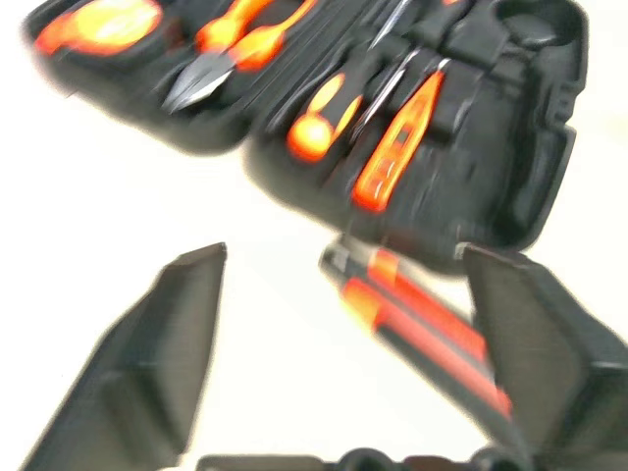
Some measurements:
[INFO] camera-to-surface at column 578, row 311 distance: 6.6 cm
[INFO] the surface at column 556, row 321 z-depth: 6.6 cm
[INFO] camera-to-surface at column 545, row 347 distance: 6.8 cm
[INFO] the surface at column 541, row 273 depth (from camera): 7.7 cm
